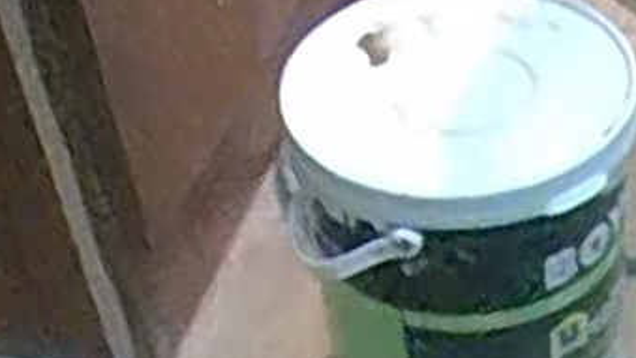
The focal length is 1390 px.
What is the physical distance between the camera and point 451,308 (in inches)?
26.24

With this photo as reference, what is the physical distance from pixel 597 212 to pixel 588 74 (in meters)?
0.08

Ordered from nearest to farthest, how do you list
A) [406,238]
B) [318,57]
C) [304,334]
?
[406,238] → [318,57] → [304,334]

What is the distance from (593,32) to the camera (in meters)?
0.71

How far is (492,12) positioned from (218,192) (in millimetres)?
245

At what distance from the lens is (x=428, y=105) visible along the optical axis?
0.68 metres

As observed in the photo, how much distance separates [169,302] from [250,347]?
6.7cm

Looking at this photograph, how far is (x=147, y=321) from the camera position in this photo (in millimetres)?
874

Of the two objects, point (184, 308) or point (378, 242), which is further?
point (184, 308)

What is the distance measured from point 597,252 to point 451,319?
0.08 meters

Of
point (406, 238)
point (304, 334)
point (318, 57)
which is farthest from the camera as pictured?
point (304, 334)

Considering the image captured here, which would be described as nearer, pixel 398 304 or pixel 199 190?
pixel 398 304

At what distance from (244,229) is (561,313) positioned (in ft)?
0.97

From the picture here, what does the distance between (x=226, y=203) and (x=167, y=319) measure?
83mm

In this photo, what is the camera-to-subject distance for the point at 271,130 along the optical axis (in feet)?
3.14

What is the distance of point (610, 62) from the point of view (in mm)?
688

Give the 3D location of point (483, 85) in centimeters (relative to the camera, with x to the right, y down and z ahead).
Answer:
(8.3, -4.7, 69.4)

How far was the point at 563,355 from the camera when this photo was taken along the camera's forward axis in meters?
0.70

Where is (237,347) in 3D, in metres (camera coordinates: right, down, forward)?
(-0.049, 0.103, 0.858)

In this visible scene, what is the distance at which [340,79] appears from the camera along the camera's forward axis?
0.69m

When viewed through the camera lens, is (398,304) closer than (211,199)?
Yes

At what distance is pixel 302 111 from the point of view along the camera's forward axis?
67.9cm

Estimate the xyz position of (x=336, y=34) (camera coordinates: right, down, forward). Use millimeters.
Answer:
(10, -74, 716)
